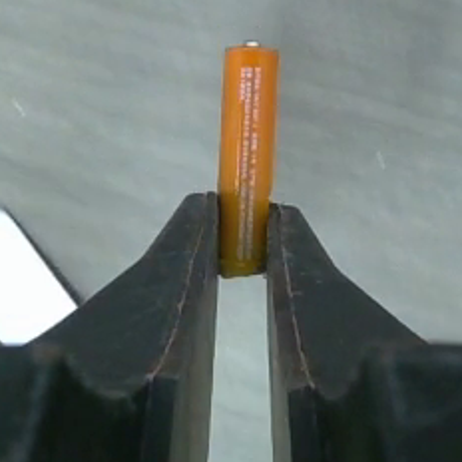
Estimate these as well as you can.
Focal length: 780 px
Any idea how wide the orange battery at (247, 154) is? 1.0 centimeters.
What's the depth of the orange battery at (247, 154) in this frame? 14.4 centimeters.
how big is the orange battery at (247, 154) lengthwise 4.3 centimeters.
